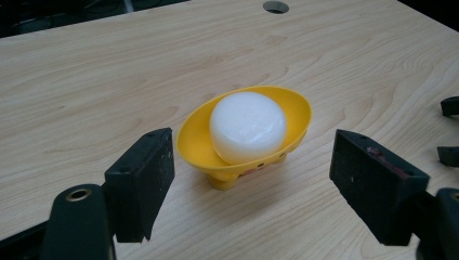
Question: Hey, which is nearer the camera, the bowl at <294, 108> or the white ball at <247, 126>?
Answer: the white ball

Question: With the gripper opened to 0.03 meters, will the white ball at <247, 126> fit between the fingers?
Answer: no

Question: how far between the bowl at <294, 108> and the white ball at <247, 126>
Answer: about 64 millimeters

